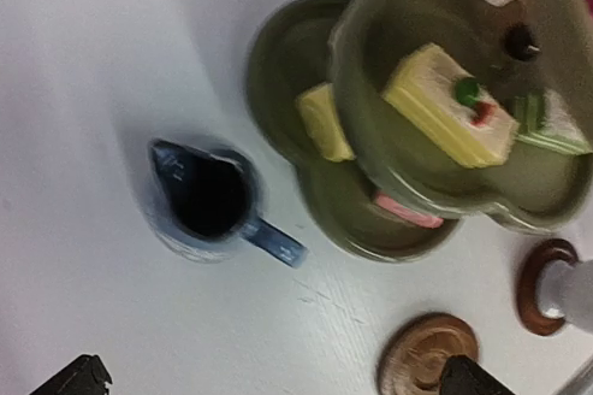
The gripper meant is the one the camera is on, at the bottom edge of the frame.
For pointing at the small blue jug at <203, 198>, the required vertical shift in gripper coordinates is down.
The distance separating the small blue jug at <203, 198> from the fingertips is 17.1 centimetres.
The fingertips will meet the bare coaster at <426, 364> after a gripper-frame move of 13.9 centimetres right, 21.4 centimetres down and 16.5 centimetres forward.
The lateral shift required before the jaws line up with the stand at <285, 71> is 0.8 centimetres right.
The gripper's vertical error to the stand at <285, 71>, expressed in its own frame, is 2.1 centimetres up.
